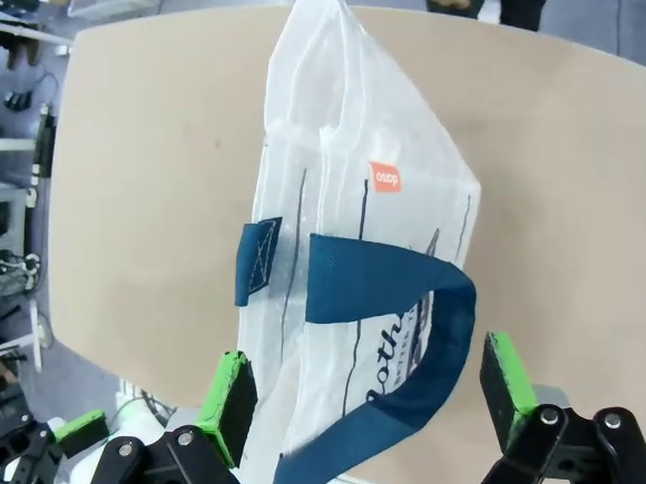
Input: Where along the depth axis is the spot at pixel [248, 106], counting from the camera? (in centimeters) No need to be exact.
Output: I'd estimate 48 cm.
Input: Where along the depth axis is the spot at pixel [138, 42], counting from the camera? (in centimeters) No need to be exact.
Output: I'd estimate 52 cm.
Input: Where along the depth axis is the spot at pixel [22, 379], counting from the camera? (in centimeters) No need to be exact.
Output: I'd estimate 182 cm.
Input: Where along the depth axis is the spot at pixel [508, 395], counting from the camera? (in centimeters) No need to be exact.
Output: I'd estimate 10 cm.
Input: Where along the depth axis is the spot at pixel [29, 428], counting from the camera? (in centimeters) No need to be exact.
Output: I'd estimate 19 cm.
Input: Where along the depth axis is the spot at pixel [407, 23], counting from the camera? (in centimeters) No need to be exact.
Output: I'd estimate 40 cm.
